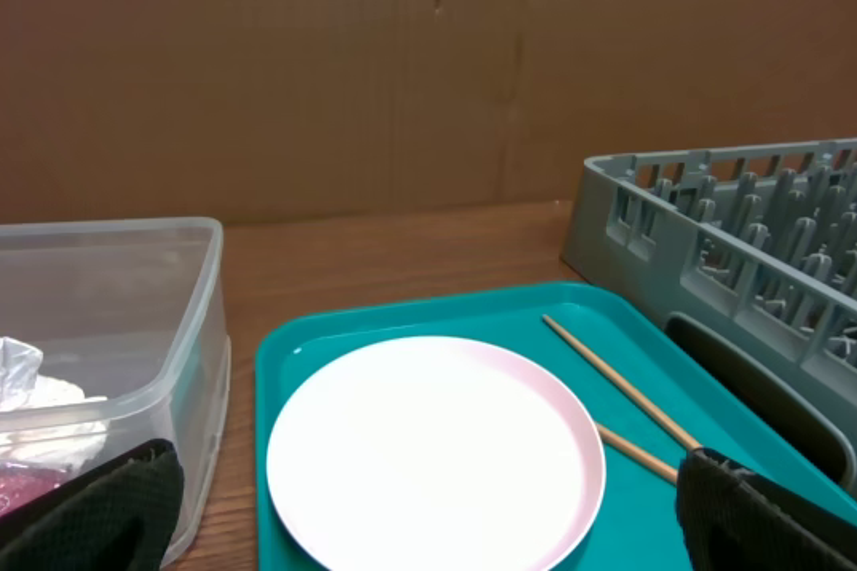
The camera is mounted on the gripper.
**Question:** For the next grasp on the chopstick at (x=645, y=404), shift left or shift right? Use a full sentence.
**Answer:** Relative to the gripper, the chopstick at (x=645, y=404) is on the right.

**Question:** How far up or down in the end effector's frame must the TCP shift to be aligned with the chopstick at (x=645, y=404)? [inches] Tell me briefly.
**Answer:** It's 6.0 in down in the gripper's frame.

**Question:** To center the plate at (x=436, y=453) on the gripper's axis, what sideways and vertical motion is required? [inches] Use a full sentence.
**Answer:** It's 0.1 in right and 5.9 in down in the gripper's frame.

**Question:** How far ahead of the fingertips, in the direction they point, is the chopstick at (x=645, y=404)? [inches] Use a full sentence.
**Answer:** Moving straight along its axis, the tool tip reaches the level of the chopstick at (x=645, y=404) after 8.1 in.

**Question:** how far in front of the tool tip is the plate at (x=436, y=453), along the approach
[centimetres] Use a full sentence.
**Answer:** The approach depth from the fingertips to the plate at (x=436, y=453) is about 16.0 cm.

